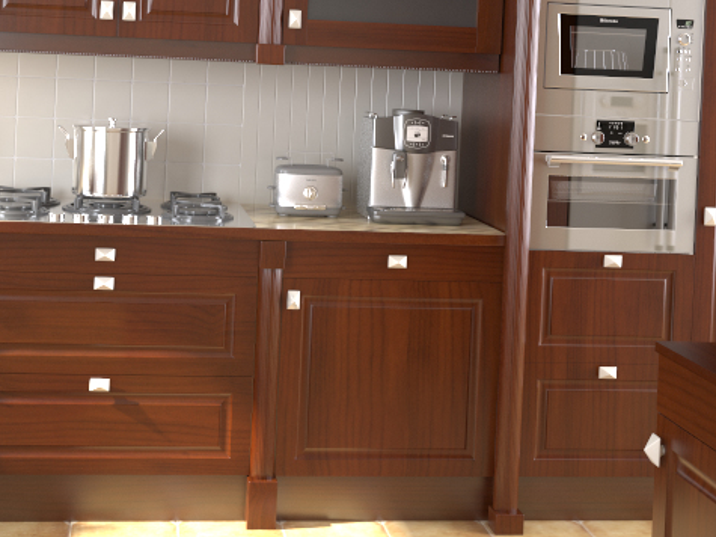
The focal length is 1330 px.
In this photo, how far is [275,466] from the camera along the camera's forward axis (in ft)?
12.3

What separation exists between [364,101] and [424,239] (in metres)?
0.72

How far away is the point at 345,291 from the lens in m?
3.70

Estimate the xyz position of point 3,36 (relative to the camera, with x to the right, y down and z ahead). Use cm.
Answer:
(-97, -63, 357)

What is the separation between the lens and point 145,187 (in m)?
3.83

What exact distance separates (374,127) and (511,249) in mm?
542

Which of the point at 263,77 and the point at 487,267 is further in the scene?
the point at 263,77

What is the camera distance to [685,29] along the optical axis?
148 inches

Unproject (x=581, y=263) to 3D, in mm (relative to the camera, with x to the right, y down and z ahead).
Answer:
(625, -19, 3804)

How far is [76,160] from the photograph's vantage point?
12.4 ft

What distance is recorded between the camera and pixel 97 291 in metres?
3.59

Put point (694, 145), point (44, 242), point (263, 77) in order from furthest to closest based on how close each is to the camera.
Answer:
point (263, 77) → point (694, 145) → point (44, 242)

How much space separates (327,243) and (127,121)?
86cm

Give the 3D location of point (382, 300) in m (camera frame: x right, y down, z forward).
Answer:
(0.07, 0.09, 3.73)

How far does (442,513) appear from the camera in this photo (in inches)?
152

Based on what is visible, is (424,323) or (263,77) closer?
(424,323)

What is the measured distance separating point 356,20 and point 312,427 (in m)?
1.13

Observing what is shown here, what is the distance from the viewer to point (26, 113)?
4.05m

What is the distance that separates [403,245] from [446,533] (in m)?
0.79

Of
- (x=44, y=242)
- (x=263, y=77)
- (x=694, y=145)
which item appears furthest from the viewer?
(x=263, y=77)

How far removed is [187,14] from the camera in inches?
143

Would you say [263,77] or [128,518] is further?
[263,77]

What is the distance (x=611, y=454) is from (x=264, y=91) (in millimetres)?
1491
